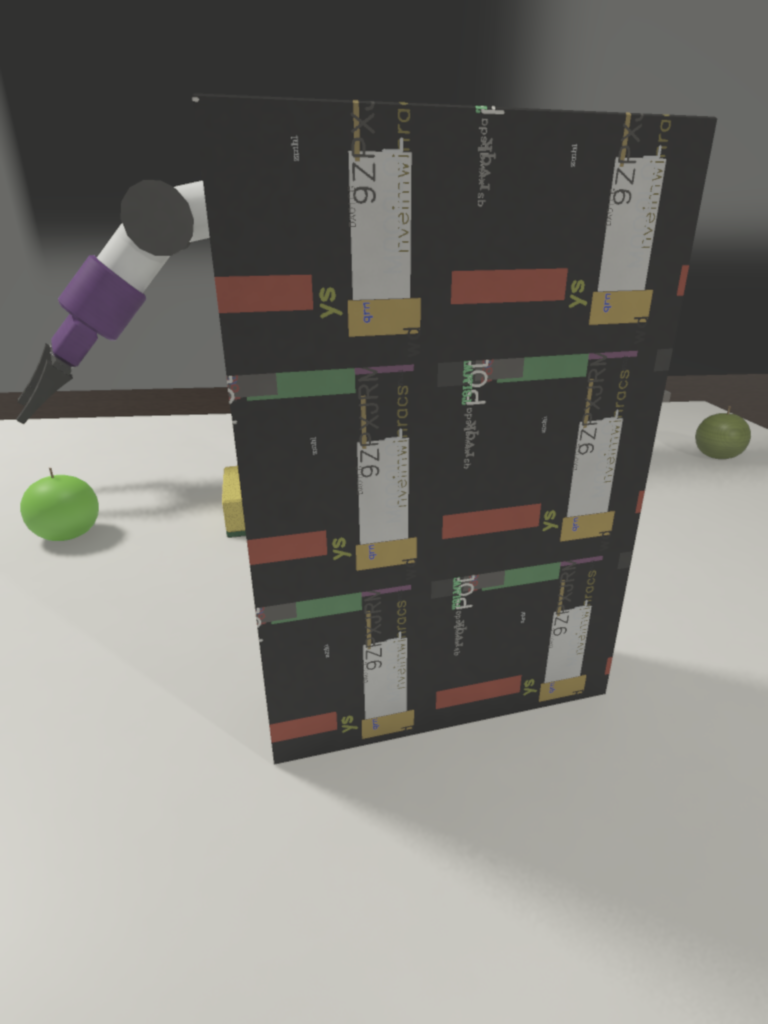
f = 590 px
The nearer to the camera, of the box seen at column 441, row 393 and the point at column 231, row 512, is the box seen at column 441, row 393.
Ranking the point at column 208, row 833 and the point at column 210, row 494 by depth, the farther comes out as the point at column 210, row 494.
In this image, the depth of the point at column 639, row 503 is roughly 31.2cm.
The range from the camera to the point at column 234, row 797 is 30.3cm.
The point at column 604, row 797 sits 30.1cm from the camera.
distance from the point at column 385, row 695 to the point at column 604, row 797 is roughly 12.3cm
